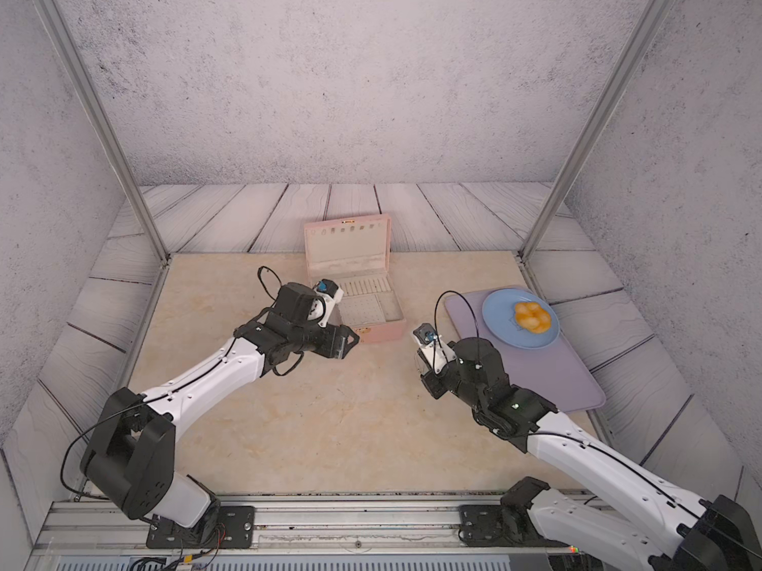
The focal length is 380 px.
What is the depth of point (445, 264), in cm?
121.3
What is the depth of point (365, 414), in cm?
89.9
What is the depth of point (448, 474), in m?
0.81
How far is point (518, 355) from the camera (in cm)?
97.6
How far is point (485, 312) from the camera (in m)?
1.06
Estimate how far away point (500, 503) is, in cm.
68.8
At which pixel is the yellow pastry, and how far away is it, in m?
(531, 316), 1.032 m
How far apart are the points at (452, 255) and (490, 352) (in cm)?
69.1
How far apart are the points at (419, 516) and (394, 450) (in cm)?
13.1
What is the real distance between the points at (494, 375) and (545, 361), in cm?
48.4
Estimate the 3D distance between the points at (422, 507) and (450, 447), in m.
0.14
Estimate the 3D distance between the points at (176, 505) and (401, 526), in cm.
44.8
